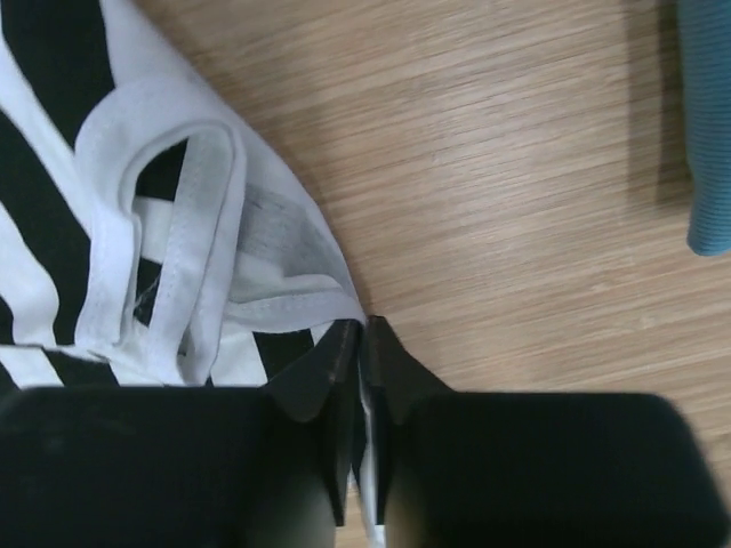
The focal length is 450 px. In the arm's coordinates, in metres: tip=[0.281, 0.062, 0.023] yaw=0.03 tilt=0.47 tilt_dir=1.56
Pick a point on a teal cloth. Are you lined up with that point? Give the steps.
Teal cloth: at (704, 19)
Where the gripper would land: (358, 327)
Error right in the picture ≈ 0.085 m
Error up in the picture ≈ 0.090 m
Picture right, in the arm's axes = (cos(yaw), sin(yaw)) = (cos(0.03), sin(0.03)) = (1.000, 0.030)
Picture up, in the arm's axes = (-sin(yaw), cos(yaw)) = (-0.030, 1.000)
Move = error right × picture right + error up × picture up = 0.085 × (1.000, 0.030) + 0.090 × (-0.030, 1.000) = (0.082, 0.093) m
New position = tip + move = (0.281, 0.062) + (0.082, 0.093) = (0.363, 0.155) m
Length of the move = √(0.082² + 0.093²) = 0.124 m
Lined up (within 0.02 m)? 0.124 ≥ 0.02, so no
